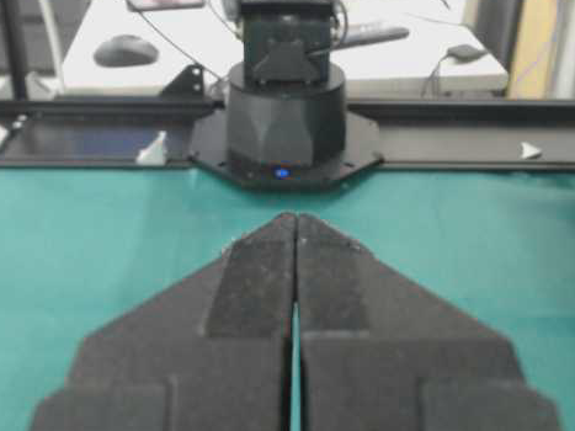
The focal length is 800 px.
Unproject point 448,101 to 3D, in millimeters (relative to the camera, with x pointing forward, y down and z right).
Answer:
(944, -135, 191)

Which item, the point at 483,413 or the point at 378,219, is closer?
the point at 483,413

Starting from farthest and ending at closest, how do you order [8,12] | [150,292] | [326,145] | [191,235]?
[8,12], [326,145], [191,235], [150,292]

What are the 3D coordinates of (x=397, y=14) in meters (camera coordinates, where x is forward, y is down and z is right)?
(1.364, -0.344, 0.187)

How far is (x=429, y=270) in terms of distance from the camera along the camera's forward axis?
66.9 cm

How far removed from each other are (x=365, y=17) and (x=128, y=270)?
2.690 ft

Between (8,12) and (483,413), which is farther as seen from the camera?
(8,12)

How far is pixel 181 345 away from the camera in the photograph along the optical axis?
9.2 cm

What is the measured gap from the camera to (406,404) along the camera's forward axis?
0.266 feet

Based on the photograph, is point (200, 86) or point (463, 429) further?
point (200, 86)

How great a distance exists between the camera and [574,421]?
0.522m

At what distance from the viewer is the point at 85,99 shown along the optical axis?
3.072 feet

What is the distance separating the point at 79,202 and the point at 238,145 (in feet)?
0.539

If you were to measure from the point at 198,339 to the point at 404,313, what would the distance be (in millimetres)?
26

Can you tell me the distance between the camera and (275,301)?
0.373ft

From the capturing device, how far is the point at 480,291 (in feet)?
2.113

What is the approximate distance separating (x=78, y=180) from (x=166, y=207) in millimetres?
107

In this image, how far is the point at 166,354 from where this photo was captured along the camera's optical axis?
0.295 feet

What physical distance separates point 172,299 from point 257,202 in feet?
2.148

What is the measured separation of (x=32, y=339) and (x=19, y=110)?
1.389 ft

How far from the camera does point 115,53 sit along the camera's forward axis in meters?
1.127

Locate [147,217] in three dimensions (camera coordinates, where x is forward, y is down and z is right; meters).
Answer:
(0.733, 0.002, -0.128)

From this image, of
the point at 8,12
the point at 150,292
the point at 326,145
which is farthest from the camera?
the point at 8,12
